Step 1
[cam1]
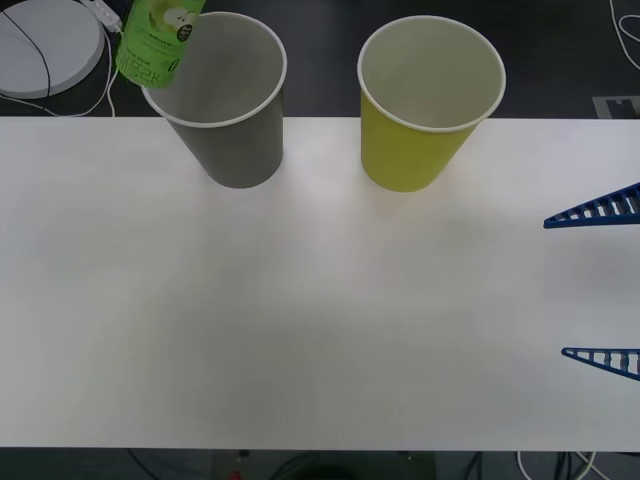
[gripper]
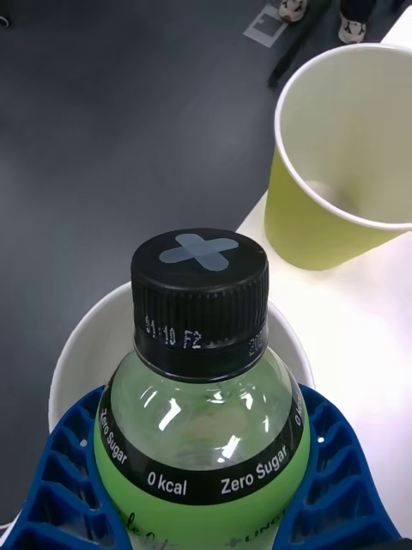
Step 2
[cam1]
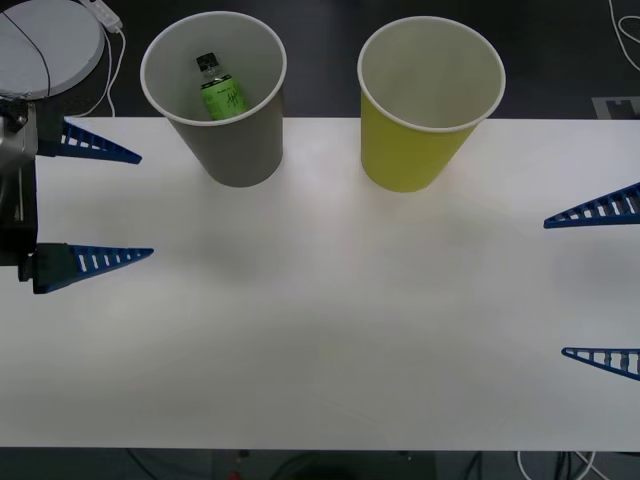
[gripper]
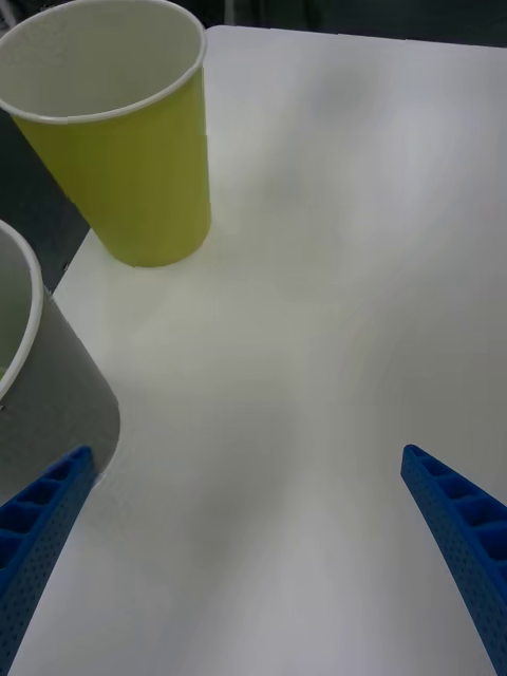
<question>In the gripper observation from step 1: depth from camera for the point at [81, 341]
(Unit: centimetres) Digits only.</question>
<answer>28</answer>
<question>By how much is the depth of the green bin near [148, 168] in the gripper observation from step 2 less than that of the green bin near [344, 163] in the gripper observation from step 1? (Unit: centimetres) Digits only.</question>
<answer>10</answer>
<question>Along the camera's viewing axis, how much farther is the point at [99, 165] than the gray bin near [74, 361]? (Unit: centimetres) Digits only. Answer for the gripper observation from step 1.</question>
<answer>116</answer>
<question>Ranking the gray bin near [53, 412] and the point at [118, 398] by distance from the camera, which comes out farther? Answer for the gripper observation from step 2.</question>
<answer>point at [118, 398]</answer>
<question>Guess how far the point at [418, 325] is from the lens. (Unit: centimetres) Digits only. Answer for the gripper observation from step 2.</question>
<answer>49</answer>
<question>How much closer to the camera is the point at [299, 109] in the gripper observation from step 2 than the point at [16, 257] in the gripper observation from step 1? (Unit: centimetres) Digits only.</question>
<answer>64</answer>
